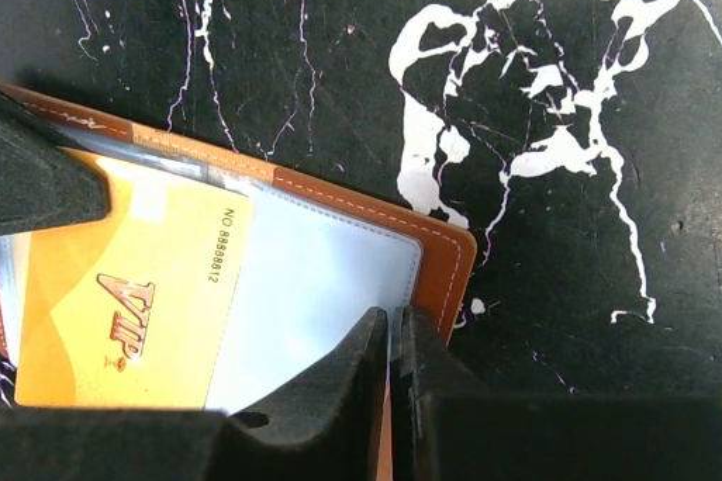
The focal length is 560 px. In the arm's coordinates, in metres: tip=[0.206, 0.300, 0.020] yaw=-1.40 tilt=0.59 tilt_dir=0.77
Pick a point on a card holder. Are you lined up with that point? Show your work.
Card holder: pixel (445, 248)
Spot straight below the gripper: (392, 314)
Gap right in the image ≈ 0.014 m
Gap up in the image ≈ 0.020 m
Image right, in the arm's axes = (cos(yaw), sin(yaw)) = (cos(-1.40), sin(-1.40)) = (0.170, -0.985)
Image up, in the arm's axes = (-sin(yaw), cos(yaw)) = (0.985, 0.170)
Move = gap right × image right + gap up × image up = 0.014 × (0.170, -0.985) + 0.020 × (0.985, 0.170) = (0.022, -0.010) m
Goal = tip + move = (0.206, 0.300) + (0.022, -0.010) = (0.228, 0.290) m
Length of the move = √(0.022² + (-0.010)²) = 0.024 m
Lined up (within 0.02 m)? 0.024 ≥ 0.02, so no
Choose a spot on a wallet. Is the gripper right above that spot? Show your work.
Wallet: pixel (324, 241)
Spot straight below the gripper: (392, 314)
Gap right in the image ≈ -0.020 m
Gap up in the image ≈ 0.018 m
Image right, in the arm's axes = (cos(yaw), sin(yaw)) = (cos(-1.40), sin(-1.40)) = (0.170, -0.985)
Image up, in the arm's axes = (-sin(yaw), cos(yaw)) = (0.985, 0.170)
Move = gap right × image right + gap up × image up = -0.020 × (0.170, -0.985) + 0.018 × (0.985, 0.170) = (0.014, 0.023) m
Goal = tip + move = (0.206, 0.300) + (0.014, 0.023) = (0.220, 0.323) m
Length of the move = √(0.014² + 0.023²) = 0.027 m
Lined up (within 0.02 m)? 0.027 ≥ 0.02, so no
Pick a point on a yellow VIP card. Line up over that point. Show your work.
Yellow VIP card: pixel (130, 290)
Spot straight below the gripper: (392, 314)
Gap right in the image ≈ -0.077 m
Gap up in the image ≈ -0.001 m
Image right, in the arm's axes = (cos(yaw), sin(yaw)) = (cos(-1.40), sin(-1.40)) = (0.170, -0.985)
Image up, in the arm's axes = (-sin(yaw), cos(yaw)) = (0.985, 0.170)
Move = gap right × image right + gap up × image up = -0.077 × (0.170, -0.985) + (-0.001) × (0.985, 0.170) = (-0.014, 0.076) m
Goal = tip + move = (0.206, 0.300) + (-0.014, 0.076) = (0.192, 0.376) m
Length of the move = √((-0.014)² + 0.076²) = 0.077 m
Lined up to begin with (within 0.02 m)? 0.077 ≥ 0.02, so no
